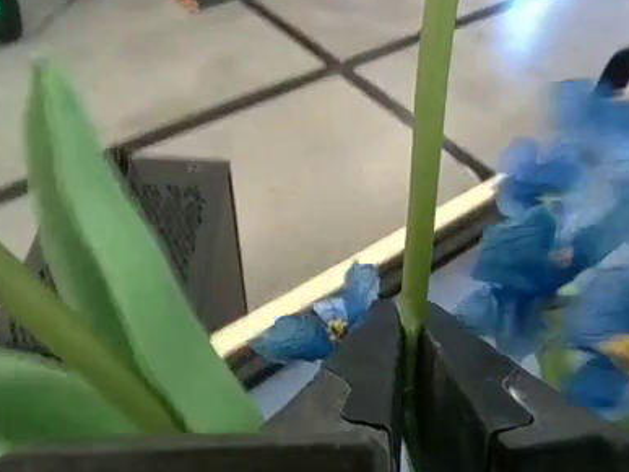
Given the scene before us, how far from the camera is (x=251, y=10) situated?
238.0 cm

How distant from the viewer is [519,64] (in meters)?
2.17

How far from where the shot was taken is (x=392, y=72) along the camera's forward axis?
208.7 cm

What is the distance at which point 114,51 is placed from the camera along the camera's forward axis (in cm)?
211.8

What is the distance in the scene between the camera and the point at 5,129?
5.869ft

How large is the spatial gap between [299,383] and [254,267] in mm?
1106

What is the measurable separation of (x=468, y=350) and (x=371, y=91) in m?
2.00

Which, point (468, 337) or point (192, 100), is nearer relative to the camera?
point (468, 337)

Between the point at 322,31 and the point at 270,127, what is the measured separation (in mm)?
717

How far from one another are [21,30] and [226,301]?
76.97 inches

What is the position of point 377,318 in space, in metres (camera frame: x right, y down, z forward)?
(0.012, 0.015, 0.095)

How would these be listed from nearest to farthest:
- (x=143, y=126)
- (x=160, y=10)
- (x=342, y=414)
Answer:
(x=342, y=414) < (x=143, y=126) < (x=160, y=10)

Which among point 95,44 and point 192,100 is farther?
point 95,44

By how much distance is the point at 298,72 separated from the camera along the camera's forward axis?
206.1 centimetres

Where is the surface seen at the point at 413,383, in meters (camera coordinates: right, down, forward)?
(0.017, 0.026, 0.091)

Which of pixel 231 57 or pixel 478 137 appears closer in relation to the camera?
pixel 478 137

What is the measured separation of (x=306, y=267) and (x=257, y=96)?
2.656ft

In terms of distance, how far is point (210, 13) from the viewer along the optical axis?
7.713 feet

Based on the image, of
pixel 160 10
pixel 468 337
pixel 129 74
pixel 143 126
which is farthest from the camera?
pixel 160 10

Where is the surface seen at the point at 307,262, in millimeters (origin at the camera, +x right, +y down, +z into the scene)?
(-14, 73, 1433)

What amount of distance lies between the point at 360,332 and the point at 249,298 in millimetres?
1286

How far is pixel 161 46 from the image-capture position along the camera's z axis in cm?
215.0

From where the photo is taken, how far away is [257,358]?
1.085 ft
